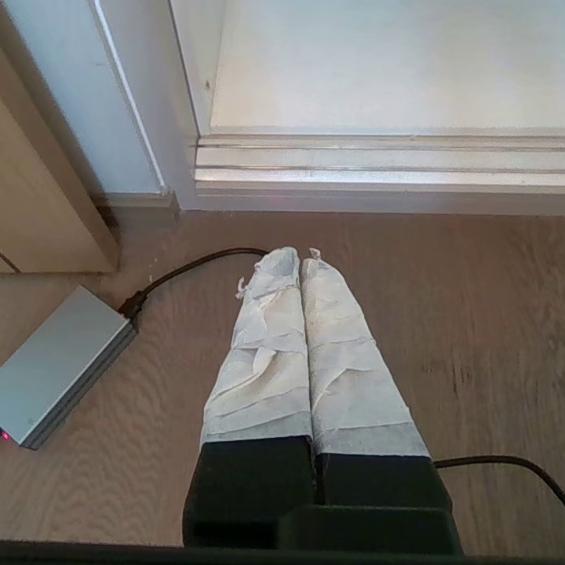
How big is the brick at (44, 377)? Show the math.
True span ≈ 21.4 cm
Endpoints: (0, 428), (108, 305)
Span in the image = √((108 - 0)² + (428 - 305)²) = 164 px
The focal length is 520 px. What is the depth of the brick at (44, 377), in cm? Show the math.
Distance = focal length × true span / span in the image = 520 × 21.4 / 164 = 67.9 cm
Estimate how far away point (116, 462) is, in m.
0.702
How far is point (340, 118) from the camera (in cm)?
84.0
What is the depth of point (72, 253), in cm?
73.5
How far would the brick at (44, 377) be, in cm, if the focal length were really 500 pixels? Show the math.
Distance = focal length × true span / span in the image = 500 × 21.4 / 164 = 65.2 cm
